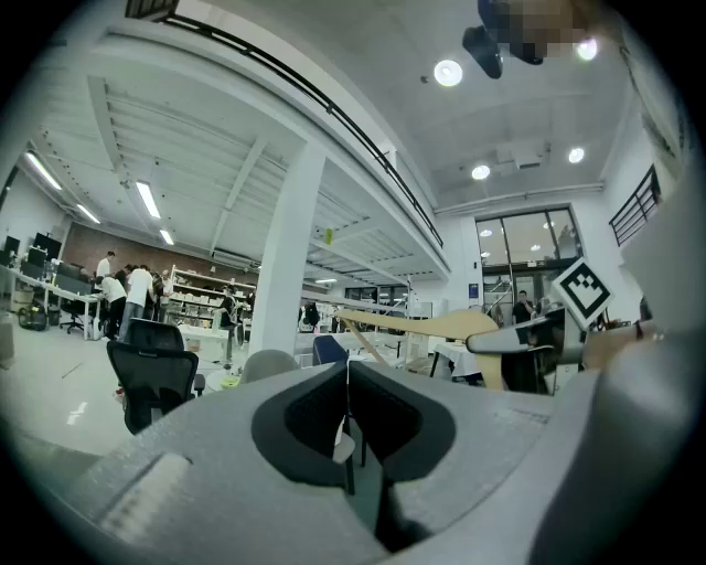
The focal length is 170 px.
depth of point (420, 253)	128.5 in
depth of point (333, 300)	55.2 in
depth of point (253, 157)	51.5 in
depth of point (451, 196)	190.0 in
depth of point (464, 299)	177.5 in
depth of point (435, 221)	210.8 in
